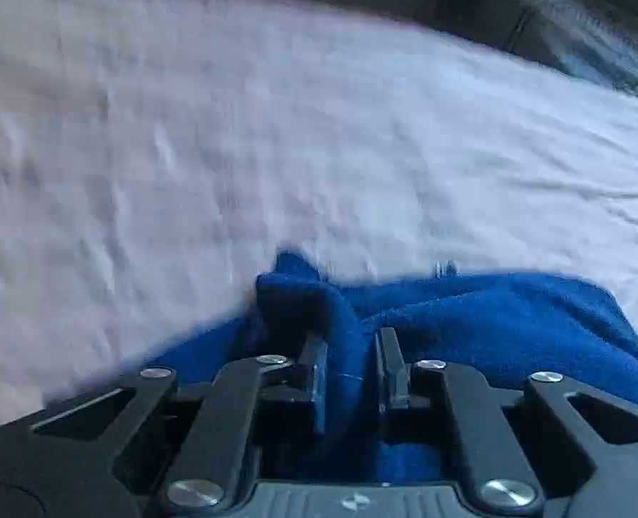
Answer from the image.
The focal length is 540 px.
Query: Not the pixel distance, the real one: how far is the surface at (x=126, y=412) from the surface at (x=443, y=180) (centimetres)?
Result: 26.8 centimetres.
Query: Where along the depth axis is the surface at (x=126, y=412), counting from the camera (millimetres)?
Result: 81 millimetres.
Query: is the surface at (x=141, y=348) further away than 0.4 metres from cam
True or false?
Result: False.
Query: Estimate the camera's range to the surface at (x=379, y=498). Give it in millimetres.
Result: 63 millimetres.
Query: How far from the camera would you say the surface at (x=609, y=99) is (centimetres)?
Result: 51.0 centimetres.
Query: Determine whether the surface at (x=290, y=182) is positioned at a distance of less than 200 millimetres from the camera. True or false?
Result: False.
